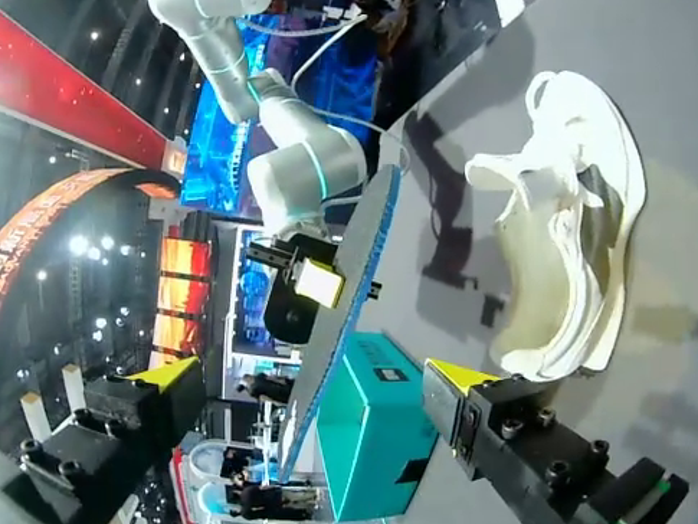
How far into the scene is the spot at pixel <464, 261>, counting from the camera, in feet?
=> Roughly 1.6 feet
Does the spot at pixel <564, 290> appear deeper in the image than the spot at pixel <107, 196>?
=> No
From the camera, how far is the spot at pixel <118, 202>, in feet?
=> Roughly 14.2 feet
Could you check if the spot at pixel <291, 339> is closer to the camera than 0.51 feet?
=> No
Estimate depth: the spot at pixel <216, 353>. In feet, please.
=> Roughly 19.4 feet
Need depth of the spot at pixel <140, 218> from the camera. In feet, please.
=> Roughly 16.6 feet
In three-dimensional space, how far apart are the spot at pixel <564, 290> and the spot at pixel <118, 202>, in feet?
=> Roughly 20.0 feet
